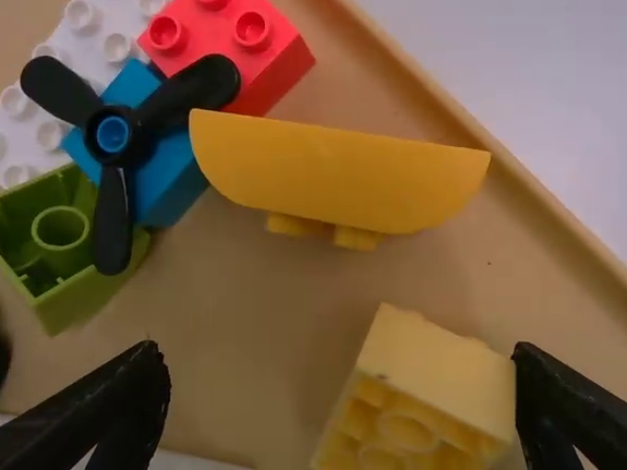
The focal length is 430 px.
**Question:** If this photo were turned upside down, would the blue brick near [170, 180] show up to the right or left of the yellow brick near [425, 373]? Return JSON.
**Answer:** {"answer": "right"}

**Question:** Suppose someone at the camera is told the red studded brick near [236, 35] is leftward of the yellow brick near [425, 373]. Were they told the truth? Return JSON.
**Answer:** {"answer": "yes"}

**Question:** From the camera's own point of view, is the black three-bladed propeller near [116, 165] toward its right or left? Return JSON.
**Answer:** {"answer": "left"}

**Question:** A cursor meant for the red studded brick near [236, 35] was placed on the black three-bladed propeller near [116, 165] by mistake. Which direction, as seen in this photo, corrects it: left or right? Return JSON.
**Answer:** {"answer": "right"}

